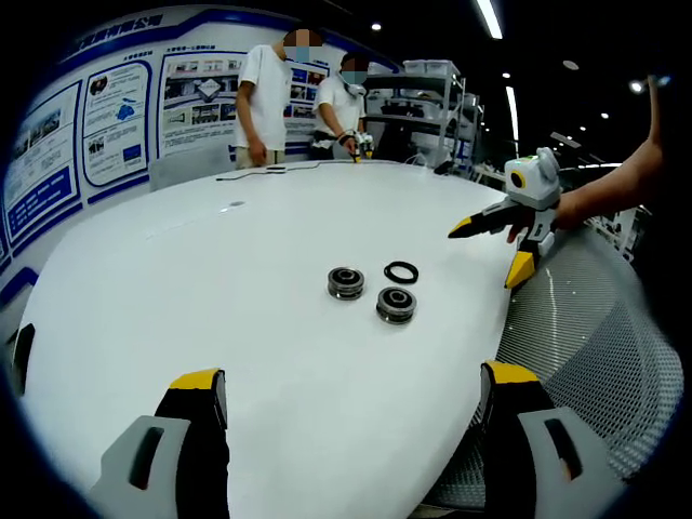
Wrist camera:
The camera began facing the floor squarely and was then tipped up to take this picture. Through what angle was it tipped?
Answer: 59°
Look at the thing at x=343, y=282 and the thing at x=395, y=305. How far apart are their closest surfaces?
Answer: 2.3 cm
